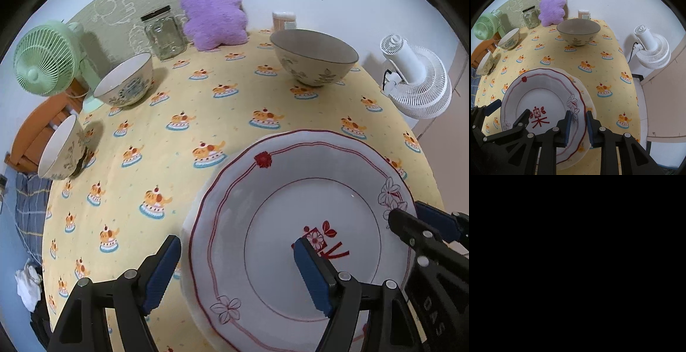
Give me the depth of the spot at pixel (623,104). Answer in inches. 7.1
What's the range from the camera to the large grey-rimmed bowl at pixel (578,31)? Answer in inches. 9.0
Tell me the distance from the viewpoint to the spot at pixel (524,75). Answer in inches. 5.6
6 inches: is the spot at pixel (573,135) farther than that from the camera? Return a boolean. False
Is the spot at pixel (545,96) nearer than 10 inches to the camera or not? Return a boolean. True
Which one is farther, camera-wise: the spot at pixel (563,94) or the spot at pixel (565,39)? spot at pixel (565,39)
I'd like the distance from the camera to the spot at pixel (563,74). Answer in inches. 5.5
